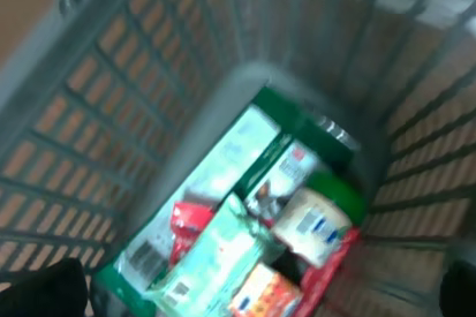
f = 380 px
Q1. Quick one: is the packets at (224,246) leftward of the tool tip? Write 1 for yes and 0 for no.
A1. 1

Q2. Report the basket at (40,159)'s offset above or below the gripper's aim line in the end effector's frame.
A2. Down 0.053 meters

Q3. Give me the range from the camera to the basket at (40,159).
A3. 0.267 meters

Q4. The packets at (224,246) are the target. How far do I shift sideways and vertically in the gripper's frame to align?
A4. Left 0.037 meters; down 0.181 meters

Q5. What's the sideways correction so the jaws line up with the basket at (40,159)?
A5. Left 0.157 meters

